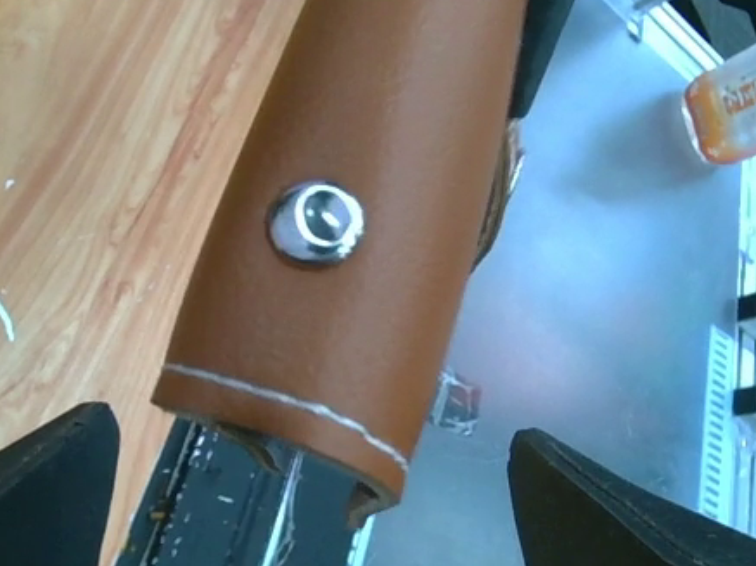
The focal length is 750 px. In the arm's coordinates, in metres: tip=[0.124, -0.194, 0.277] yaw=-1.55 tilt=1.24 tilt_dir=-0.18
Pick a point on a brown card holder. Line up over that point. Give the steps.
Brown card holder: at (305, 355)
Spot straight below the gripper: (40, 516)
Gap right in the image ≈ -0.027 m, ignoring height (the point only appears right of the landing spot because of the viewpoint)
Gap up in the image ≈ 0.001 m
Image right, in the arm's axes = (cos(yaw), sin(yaw)) = (cos(-1.55), sin(-1.55)) = (0.021, -1.000)
Image up, in the arm's axes = (-sin(yaw), cos(yaw)) = (1.000, 0.021)
Move = gap right × image right + gap up × image up = -0.027 × (0.021, -1.000) + 0.001 × (1.000, 0.021) = (0.000, 0.027) m
Goal = tip + move = (0.124, -0.194) + (0.000, 0.027) = (0.124, -0.167) m
Length of the move = √(0.000² + 0.027²) = 0.027 m
Lined up before the move (within 0.02 m)? 0.027 ≥ 0.02, so no
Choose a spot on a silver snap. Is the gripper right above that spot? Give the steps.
Silver snap: at (315, 222)
Spot straight below the gripper: (40, 516)
Gap right in the image ≈ -0.028 m, ignoring height (the point only appears right of the landing spot because of the viewpoint)
Gap up in the image ≈ 0.018 m
Image right, in the arm's axes = (cos(yaw), sin(yaw)) = (cos(-1.55), sin(-1.55)) = (0.021, -1.000)
Image up, in the arm's axes = (-sin(yaw), cos(yaw)) = (1.000, 0.021)
Move = gap right × image right + gap up × image up = -0.028 × (0.021, -1.000) + 0.018 × (1.000, 0.021) = (0.017, 0.028) m
Goal = tip + move = (0.124, -0.194) + (0.017, 0.028) = (0.141, -0.166) m
Length of the move = √(0.017² + 0.028²) = 0.033 m
Lined up (within 0.02 m)? 0.033 ≥ 0.02, so no
